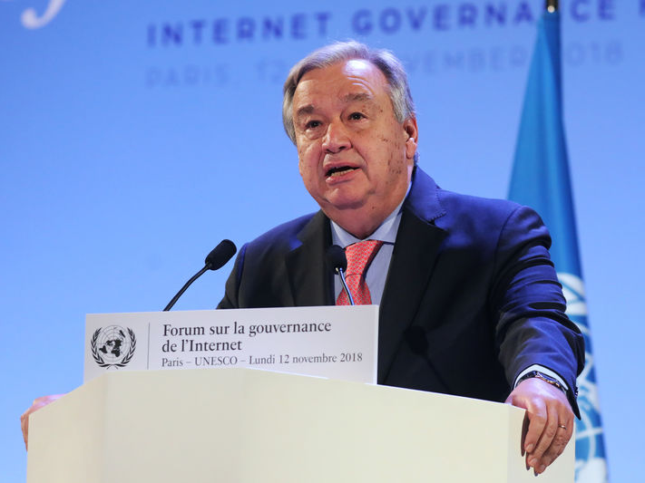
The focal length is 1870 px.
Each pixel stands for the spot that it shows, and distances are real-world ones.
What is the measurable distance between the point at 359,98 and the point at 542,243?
2.21ft

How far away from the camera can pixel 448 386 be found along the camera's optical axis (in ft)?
15.2

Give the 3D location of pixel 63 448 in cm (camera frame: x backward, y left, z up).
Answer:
(-338, 47, -37)

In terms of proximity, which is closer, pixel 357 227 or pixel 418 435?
pixel 418 435

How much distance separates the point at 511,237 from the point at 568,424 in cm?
155

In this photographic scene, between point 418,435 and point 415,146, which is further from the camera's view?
point 415,146

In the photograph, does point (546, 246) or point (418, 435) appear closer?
point (418, 435)

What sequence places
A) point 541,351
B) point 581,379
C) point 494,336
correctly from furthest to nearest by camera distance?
point 581,379 > point 494,336 > point 541,351

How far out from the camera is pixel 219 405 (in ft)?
9.79

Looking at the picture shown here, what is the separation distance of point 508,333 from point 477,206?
89 centimetres

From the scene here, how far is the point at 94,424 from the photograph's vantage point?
10.2 feet

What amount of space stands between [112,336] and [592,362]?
3.46 metres

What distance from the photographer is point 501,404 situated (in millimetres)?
3051

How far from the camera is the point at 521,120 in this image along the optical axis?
7.44m

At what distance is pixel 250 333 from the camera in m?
3.33

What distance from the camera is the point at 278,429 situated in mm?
3033

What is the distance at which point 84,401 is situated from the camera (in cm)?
322

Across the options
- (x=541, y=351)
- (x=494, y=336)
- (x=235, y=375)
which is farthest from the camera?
(x=494, y=336)

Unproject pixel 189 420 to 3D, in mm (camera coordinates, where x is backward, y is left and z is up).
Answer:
(-3000, 214, -287)

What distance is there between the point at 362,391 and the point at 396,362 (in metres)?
1.54

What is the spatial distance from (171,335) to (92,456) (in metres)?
0.35

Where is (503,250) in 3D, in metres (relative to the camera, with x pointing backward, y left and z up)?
(-4.81, -0.47, -0.02)

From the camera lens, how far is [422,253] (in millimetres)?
4930
